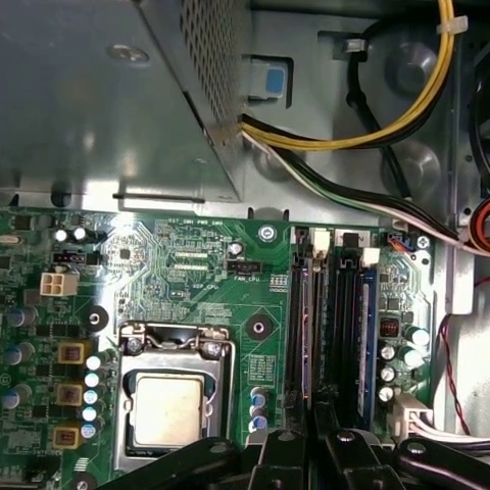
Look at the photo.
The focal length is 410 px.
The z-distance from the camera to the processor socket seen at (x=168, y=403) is 17.8 cm.
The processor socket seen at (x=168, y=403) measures 3.2 cm across.
